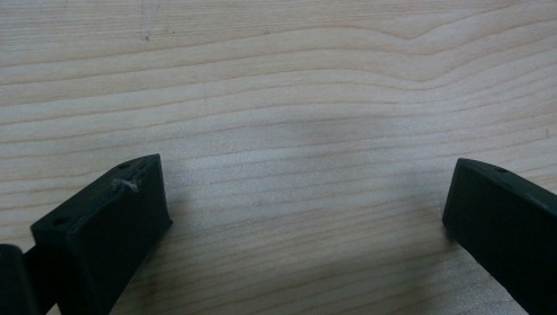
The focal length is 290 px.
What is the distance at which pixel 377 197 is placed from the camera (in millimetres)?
99

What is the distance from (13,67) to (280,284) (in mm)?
143

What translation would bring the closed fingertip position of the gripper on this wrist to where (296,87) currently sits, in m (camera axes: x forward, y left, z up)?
(0.005, 0.002, 0.037)

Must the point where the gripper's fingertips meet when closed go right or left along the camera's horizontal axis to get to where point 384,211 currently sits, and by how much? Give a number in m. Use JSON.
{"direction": "right", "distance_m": 0.026}

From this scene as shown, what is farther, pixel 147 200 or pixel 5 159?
pixel 5 159

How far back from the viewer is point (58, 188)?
0.328 ft

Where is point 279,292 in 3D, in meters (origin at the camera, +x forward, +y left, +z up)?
(0.087, 0.000, -0.041)

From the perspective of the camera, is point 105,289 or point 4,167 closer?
point 105,289

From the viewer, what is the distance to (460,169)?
7.6 cm

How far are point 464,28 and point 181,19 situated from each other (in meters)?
0.14

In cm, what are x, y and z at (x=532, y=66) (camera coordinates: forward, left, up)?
(12.4, -11.2, 4.0)

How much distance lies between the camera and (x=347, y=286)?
0.09 metres

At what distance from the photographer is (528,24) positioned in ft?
0.44

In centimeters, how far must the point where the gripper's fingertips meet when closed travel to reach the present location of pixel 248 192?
2.5

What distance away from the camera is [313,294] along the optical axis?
0.283 ft

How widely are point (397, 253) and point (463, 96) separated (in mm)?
73

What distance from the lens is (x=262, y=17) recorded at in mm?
136

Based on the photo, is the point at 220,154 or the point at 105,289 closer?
the point at 105,289

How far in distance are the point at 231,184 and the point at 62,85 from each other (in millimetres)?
86

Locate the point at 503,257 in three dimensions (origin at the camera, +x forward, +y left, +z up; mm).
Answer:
(66, -52, -23)

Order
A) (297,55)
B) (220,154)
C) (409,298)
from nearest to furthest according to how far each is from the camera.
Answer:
(409,298) → (220,154) → (297,55)

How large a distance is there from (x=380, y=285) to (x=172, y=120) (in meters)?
0.09

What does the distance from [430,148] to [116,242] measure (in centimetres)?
10.6

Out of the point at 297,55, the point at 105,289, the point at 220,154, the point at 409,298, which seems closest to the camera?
the point at 105,289

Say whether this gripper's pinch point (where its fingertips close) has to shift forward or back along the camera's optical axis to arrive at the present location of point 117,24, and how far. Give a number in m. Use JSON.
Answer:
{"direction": "forward", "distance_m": 0.020}

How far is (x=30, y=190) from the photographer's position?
0.327 feet

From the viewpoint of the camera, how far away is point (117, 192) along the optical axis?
0.212 feet
